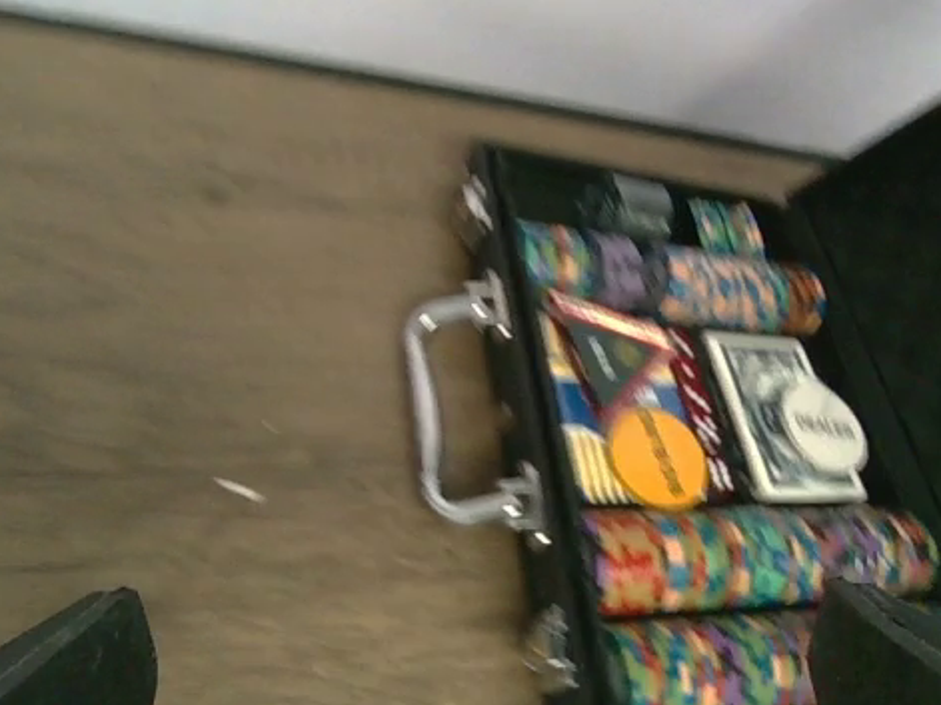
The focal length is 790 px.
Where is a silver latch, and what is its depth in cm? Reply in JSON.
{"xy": [546, 662], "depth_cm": 28.4}
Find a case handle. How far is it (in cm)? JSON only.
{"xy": [512, 504], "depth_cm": 31.0}
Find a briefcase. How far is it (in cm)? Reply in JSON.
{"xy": [916, 302], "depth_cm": 41.4}
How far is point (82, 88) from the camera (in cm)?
36.1
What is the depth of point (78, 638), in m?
0.079
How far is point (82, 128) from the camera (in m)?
0.350
